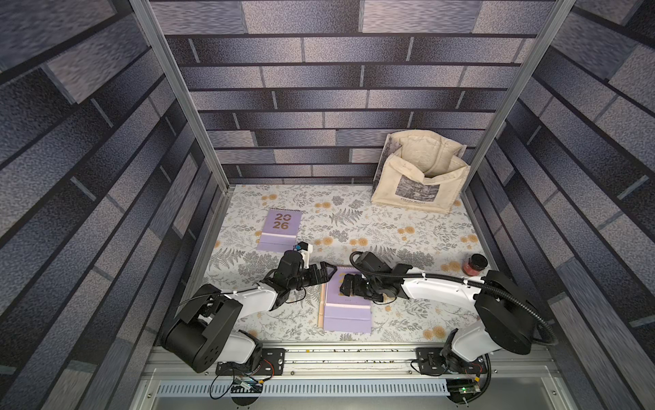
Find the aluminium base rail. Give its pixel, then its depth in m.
(393, 372), 0.746 m
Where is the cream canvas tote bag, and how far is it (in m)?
(425, 171), 1.135 m
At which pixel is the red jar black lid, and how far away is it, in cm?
(476, 262), 92.1 cm
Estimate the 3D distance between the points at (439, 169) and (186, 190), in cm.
104.9
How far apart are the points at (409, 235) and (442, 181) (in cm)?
26.2
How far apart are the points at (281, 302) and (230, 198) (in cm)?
68.9
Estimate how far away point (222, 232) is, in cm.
106.4
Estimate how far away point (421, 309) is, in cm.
86.0
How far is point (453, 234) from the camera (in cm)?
105.9
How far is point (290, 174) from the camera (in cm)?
123.4
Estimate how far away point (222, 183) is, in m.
1.234
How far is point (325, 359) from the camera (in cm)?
77.4
